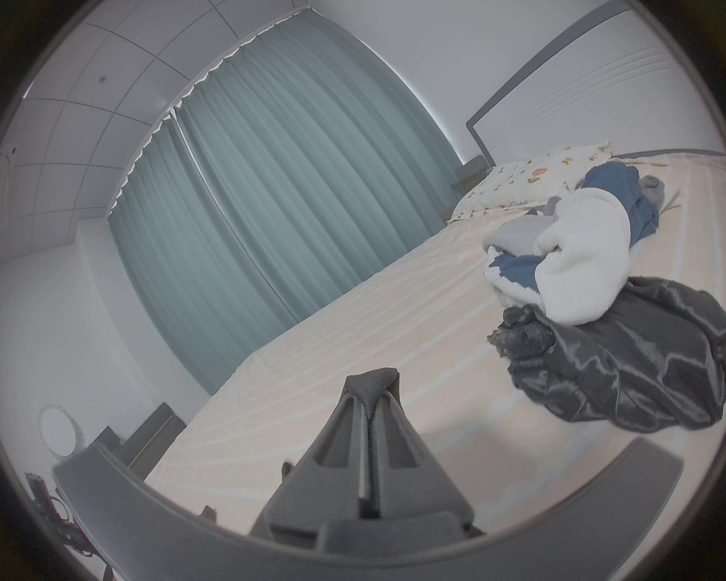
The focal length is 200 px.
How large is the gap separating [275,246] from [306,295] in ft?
1.419

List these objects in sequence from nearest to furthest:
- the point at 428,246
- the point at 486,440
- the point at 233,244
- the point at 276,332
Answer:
the point at 486,440, the point at 428,246, the point at 233,244, the point at 276,332

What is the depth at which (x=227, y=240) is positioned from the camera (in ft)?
4.389

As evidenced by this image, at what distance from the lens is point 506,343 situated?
138 millimetres

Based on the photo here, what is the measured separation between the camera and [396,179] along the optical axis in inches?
49.32

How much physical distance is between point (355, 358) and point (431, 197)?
1.333 meters

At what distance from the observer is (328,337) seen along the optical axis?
61.6cm

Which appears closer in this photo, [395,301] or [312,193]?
[395,301]

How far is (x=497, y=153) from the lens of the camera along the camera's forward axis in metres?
0.786

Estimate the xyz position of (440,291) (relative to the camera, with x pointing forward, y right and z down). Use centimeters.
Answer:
(42.6, 17.7, 0.1)

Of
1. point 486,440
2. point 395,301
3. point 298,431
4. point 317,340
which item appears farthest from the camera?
point 317,340

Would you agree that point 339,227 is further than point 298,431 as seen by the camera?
Yes

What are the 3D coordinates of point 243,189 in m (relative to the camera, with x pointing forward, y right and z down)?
(1.239, -0.900, -0.764)

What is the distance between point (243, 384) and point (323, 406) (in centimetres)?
61.6

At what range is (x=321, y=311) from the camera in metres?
1.072

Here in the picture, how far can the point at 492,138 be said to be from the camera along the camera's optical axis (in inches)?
29.18

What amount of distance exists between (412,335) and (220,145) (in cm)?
191.2

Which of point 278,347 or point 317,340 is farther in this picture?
point 278,347

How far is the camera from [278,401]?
413 mm

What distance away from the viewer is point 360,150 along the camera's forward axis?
1.181 m

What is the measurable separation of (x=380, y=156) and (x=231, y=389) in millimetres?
1635

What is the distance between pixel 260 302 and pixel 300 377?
3.961 feet

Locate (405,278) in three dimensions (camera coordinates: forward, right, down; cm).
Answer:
(66.6, 14.9, -4.3)
